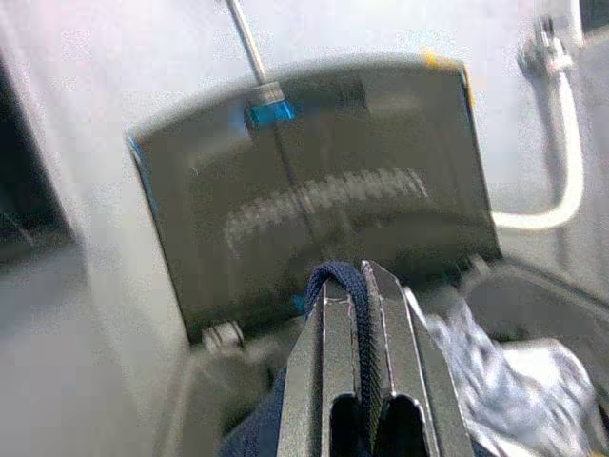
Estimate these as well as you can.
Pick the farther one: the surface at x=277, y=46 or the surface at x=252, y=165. The surface at x=277, y=46.
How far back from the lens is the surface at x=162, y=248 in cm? ~51.6 centimeters.
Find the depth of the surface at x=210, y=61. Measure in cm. ~65.7 centimeters.
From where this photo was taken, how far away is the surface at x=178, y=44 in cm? ~64.7 centimeters.
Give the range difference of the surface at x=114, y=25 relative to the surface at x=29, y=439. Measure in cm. ~19.8 centimeters.
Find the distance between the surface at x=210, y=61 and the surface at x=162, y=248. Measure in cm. ~34.1 centimeters.
